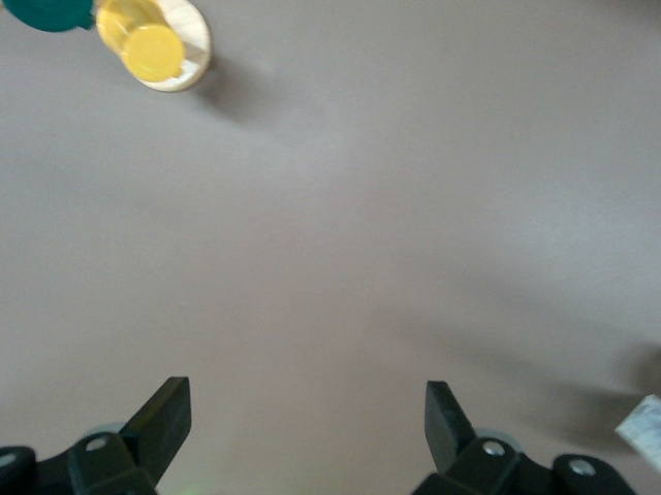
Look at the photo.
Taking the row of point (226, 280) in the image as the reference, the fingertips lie below it.
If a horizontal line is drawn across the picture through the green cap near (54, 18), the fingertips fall below it.
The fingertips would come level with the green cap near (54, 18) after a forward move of 18.0 centimetres.
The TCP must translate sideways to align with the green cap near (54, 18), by 21.7 centimetres left.
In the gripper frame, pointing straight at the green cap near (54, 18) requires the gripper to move up.
